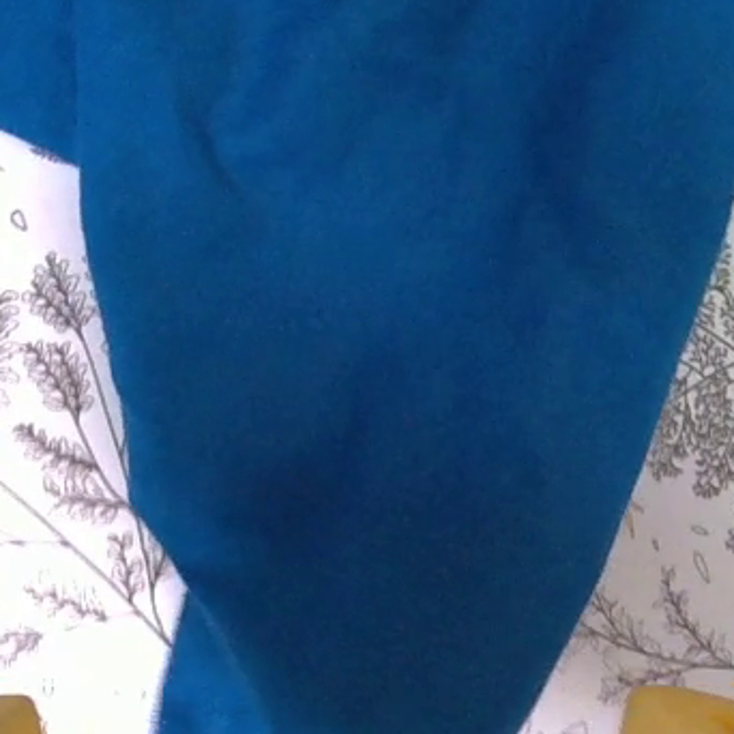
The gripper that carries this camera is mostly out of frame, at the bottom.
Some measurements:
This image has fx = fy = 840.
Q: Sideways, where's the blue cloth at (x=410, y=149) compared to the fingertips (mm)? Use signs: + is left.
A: -19
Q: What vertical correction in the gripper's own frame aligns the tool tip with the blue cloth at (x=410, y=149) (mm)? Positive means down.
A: -46
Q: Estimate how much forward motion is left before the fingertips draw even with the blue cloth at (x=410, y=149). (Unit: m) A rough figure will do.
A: 0.12
